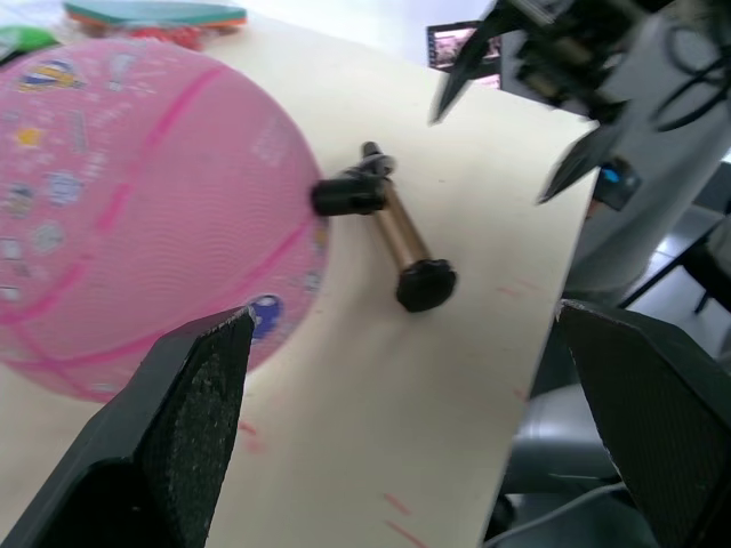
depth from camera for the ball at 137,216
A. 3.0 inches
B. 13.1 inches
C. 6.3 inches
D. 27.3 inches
C
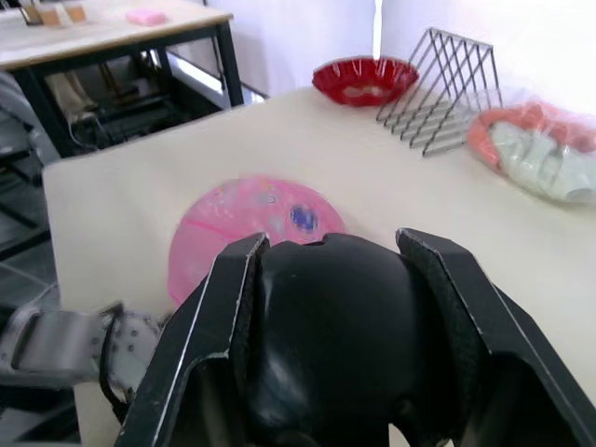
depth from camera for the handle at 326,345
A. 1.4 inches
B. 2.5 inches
B
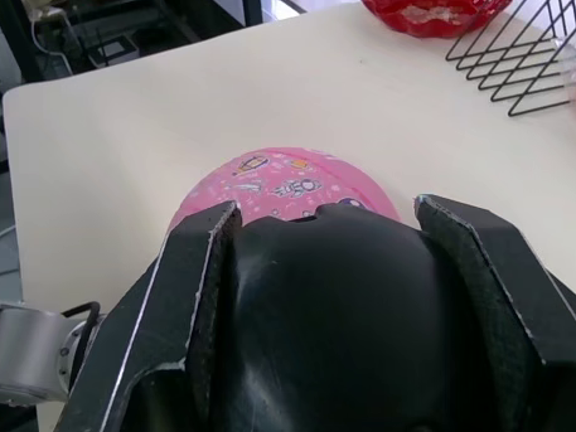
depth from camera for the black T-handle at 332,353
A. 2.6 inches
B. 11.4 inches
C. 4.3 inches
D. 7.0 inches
A
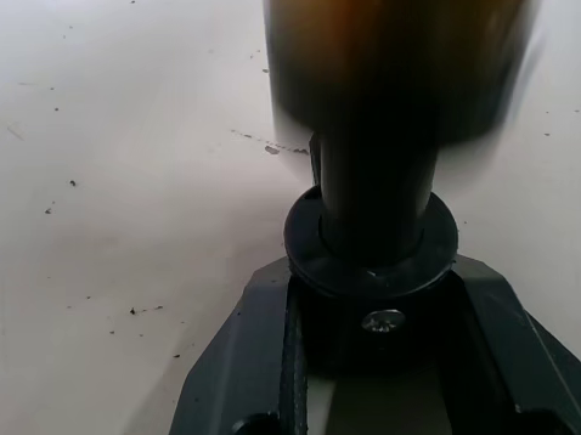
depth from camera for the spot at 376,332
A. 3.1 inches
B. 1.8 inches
A
